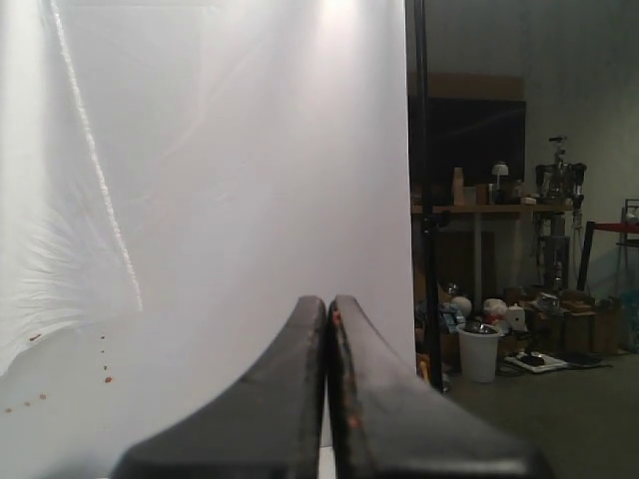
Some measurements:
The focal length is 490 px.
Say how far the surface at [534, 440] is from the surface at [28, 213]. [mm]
about 2317 mm
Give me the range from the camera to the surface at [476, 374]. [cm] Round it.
about 297 cm
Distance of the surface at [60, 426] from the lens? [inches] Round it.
about 27 in
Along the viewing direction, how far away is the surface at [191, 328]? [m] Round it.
about 0.70 m
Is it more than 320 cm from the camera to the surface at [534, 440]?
no
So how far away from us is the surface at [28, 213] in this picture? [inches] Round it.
about 24 in
